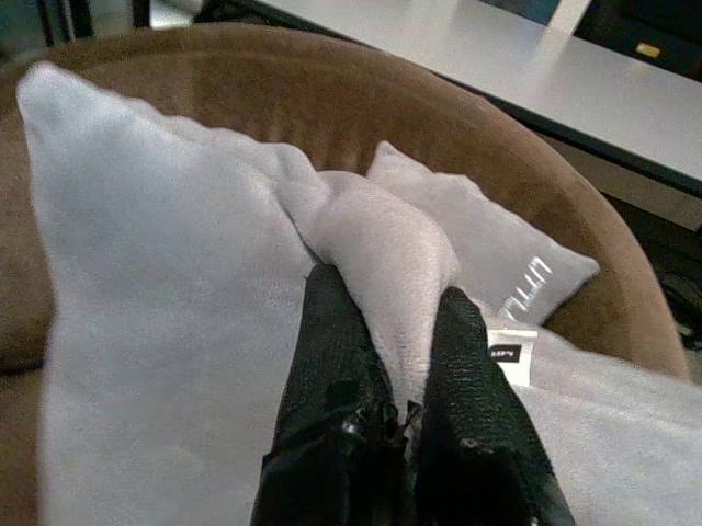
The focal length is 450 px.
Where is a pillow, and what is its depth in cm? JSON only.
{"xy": [518, 269], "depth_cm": 46.1}
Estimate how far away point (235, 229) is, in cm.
10.5
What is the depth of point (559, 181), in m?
0.56
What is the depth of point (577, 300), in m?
0.50
